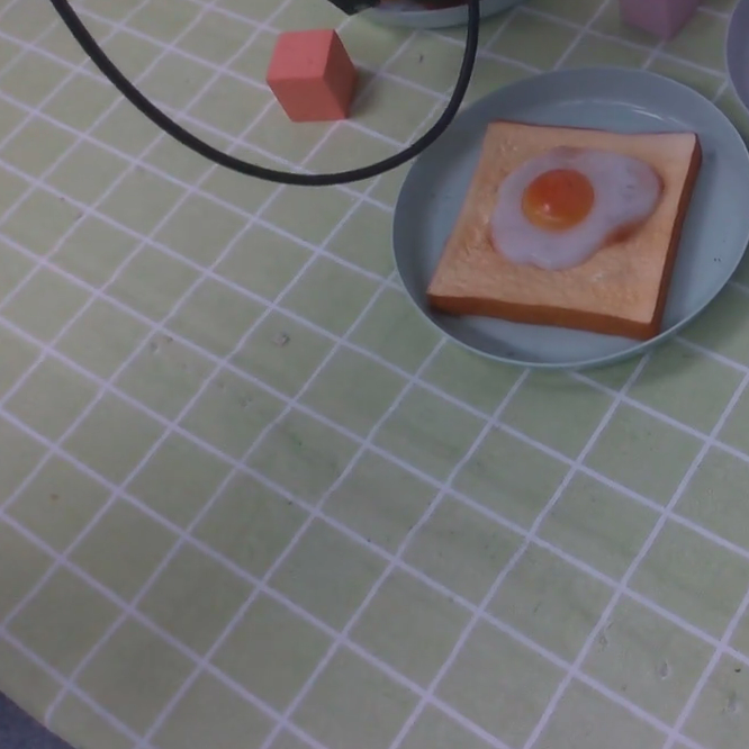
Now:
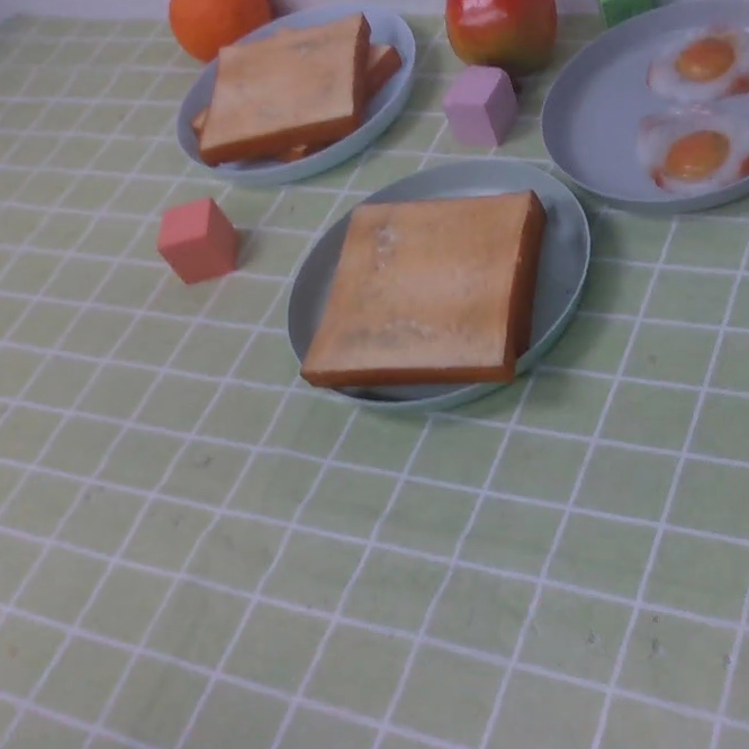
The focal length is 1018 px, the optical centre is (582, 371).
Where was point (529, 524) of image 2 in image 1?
[620, 519]
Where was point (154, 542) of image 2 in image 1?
[216, 418]
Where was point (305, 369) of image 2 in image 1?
[415, 281]
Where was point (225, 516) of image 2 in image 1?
[295, 411]
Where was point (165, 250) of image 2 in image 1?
[275, 82]
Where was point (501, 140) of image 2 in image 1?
[673, 33]
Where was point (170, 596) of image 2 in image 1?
[224, 486]
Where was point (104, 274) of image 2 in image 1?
[206, 81]
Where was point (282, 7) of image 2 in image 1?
out of view
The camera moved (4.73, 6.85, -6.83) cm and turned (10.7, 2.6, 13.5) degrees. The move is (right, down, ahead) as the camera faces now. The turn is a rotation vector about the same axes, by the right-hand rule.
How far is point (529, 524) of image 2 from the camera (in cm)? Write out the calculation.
In image 1: (620, 519)
Lens distortion: small
Corrected for the turn = (620, 519) rotated by (-10.7, -2.6, -13.5) degrees = (633, 710)
Disparity in y = 710 − 524 = 186 px
Pixels from centre = 710 − 371 = 339 px
Depth = (focal length × move down − pixels from centre × move ahead) / disparity = (1018 × 6.85 − 339 × (-6.83)) / 186 = (6973.3 − (-2315.37)) / 186 = 9288.67 / 186 = 49.9 cm
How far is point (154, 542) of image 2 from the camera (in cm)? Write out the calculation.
In image 1: (216, 418)
Lens distortion: small
Corrected for the turn = (216, 418) rotated by (-10.7, -2.6, -13.5) degrees = (195, 709)
Disparity in y = 709 − 542 = 167 px
Pixels from centre = 709 − 371 = 338 px
Depth = (focal length × move down − pixels from centre × move ahead) / disparity = (1018 × 6.85 − 338 × (-6.83)) / 167 = (6973.3 − (-2308.54)) / 167 = 9281.84 / 167 = 55.6 cm
